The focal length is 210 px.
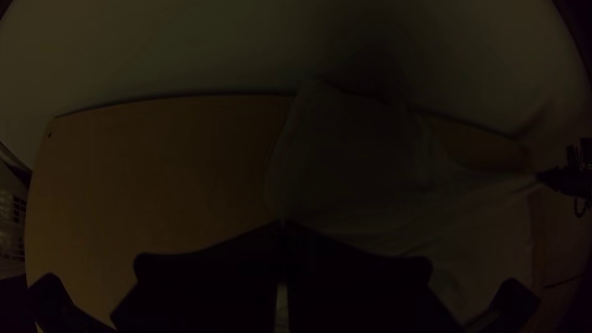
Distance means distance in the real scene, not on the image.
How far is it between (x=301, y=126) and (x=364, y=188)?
74 mm

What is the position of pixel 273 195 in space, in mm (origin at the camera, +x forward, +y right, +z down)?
(160, -7, 20)

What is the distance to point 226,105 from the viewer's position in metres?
0.209

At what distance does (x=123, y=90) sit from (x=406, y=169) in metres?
0.332

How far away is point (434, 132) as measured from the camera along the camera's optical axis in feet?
0.709

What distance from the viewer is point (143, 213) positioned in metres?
0.155

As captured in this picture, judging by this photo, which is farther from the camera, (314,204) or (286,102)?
(286,102)

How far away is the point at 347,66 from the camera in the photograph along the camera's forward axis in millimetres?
211

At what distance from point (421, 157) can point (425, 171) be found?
0.016 metres

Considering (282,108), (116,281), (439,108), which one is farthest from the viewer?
(439,108)

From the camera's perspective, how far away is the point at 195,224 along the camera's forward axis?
0.521ft

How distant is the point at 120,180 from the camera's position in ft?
0.530

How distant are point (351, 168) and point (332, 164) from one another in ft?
0.059

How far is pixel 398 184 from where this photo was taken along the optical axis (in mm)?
176

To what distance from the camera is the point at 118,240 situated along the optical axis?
140 mm

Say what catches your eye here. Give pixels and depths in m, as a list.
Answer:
- cloth (370,185): 0.171 m

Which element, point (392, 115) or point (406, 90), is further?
point (406, 90)

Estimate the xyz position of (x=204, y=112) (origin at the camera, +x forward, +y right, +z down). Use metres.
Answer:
(0.202, -0.080, -0.058)
